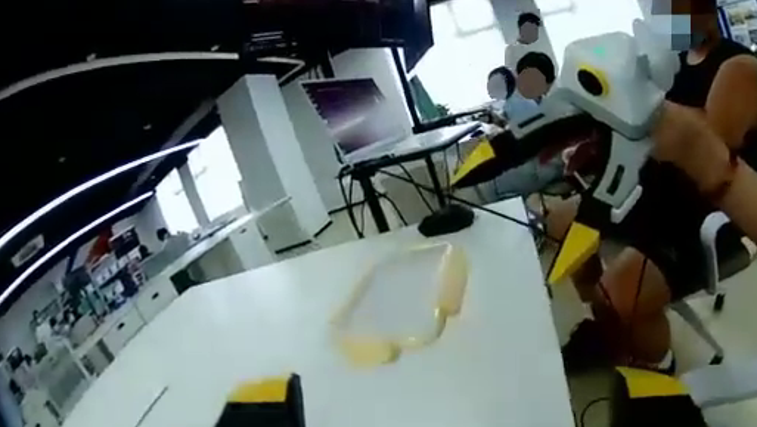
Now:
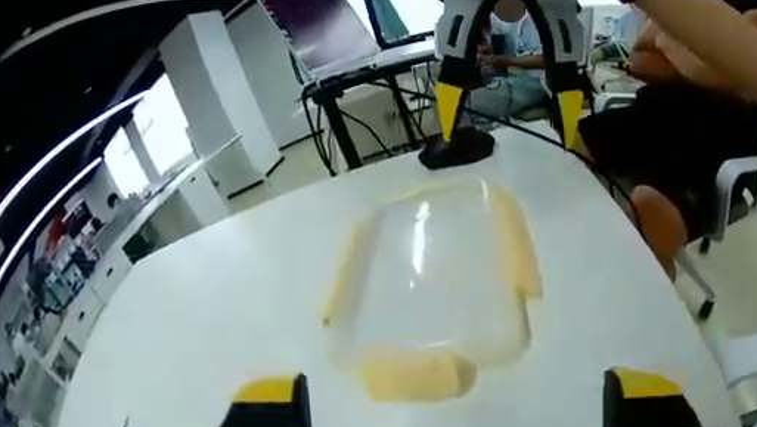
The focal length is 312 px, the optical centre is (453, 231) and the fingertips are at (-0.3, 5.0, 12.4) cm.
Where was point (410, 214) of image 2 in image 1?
[397, 267]
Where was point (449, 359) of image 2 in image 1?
[388, 344]
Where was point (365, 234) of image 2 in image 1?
[364, 279]
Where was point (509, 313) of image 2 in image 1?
[433, 322]
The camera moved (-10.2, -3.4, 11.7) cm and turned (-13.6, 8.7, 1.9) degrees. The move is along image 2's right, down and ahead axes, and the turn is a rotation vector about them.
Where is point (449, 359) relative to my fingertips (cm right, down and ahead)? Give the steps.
Match in image 1: (388, 344)
Lens distortion: small
Without the rotation = (388, 344) rotated by (13.6, -8.7, -1.9) degrees = (344, 271)
Parallax in x = 344 - 449 = -105 px
Pixels from centre = 344 - 453 = -109 px
Depth = (focal length * move right - pixels from centre * move ahead) / parallax = (312 * (-10.2) - (-109) * 11.7) / (-105) = (-3182.4 - (-1275.3)) / (-105) = -1907.1 / (-105) = 18.2 cm
Right of the camera ≈ -0.3 cm
Down from the camera ≈ 7.9 cm
From the fingertips = (right, down, depth) - fingertips = (-0.3, 7.9, 18.2) - (-0.3, 5.0, 12.4) = (0.0, 2.9, 5.8) cm
Between the fingers? no
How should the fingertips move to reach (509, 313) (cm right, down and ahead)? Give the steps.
Match in image 1: (433, 322)
Lens distortion: small
Without the rotation = (433, 322) rotated by (13.6, -8.7, -1.9) degrees = (388, 248)
Parallax in x = 388 - 509 = -121 px
Pixels from centre = 388 - 453 = -65 px
Depth = (focal length * move right - pixels from centre * move ahead) / parallax = (312 * (-10.2) - (-65) * 11.7) / (-121) = (-3182.4 - (-760.5)) / (-121) = -2421.9 / (-121) = 20.0 cm
Right of the camera ≈ 3.7 cm
Down from the camera ≈ 5.4 cm
From the fingertips = (right, down, depth) - fingertips = (3.7, 5.4, 20.0) - (-0.3, 5.0, 12.4) = (4.0, 0.4, 7.6) cm
Between the fingers? no
